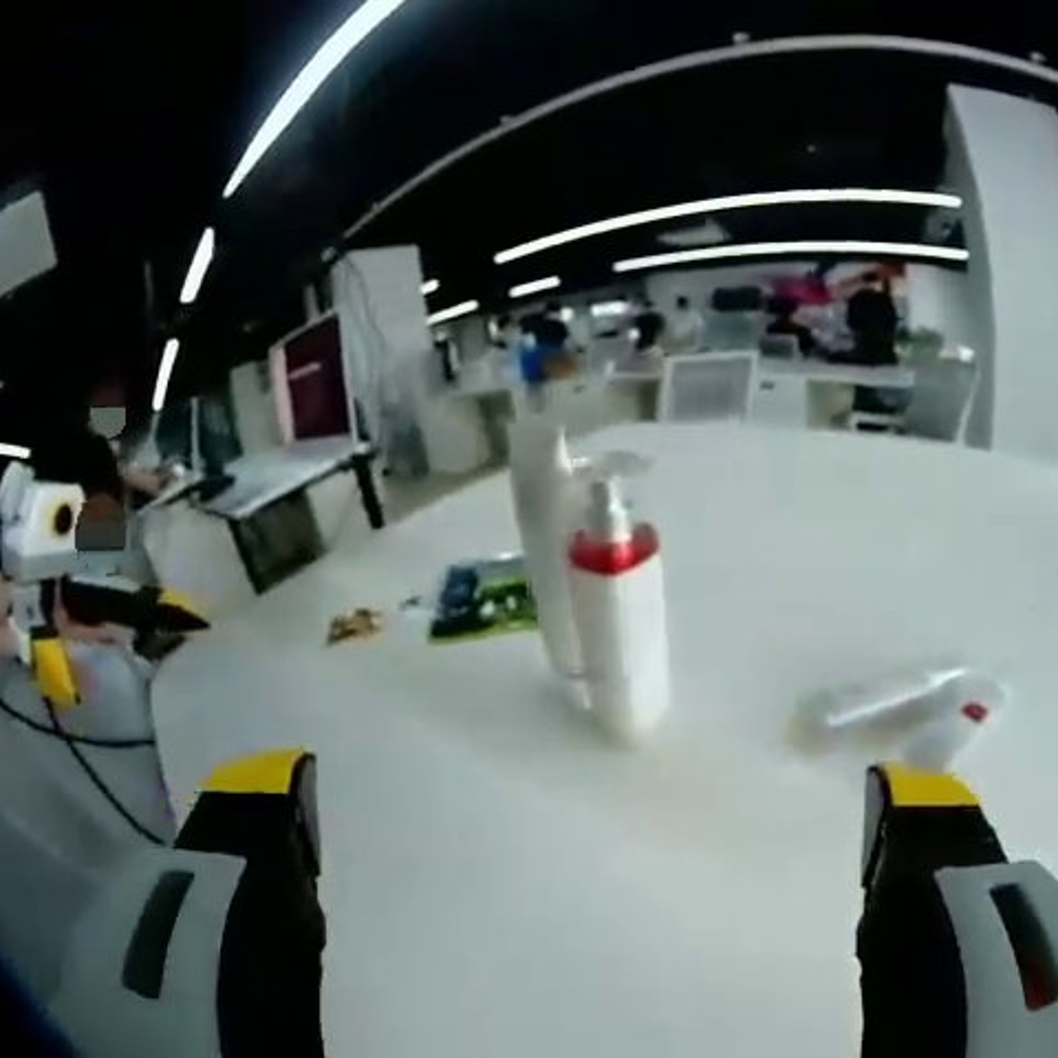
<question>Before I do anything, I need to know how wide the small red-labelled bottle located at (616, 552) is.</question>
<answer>about 4.7 centimetres</answer>
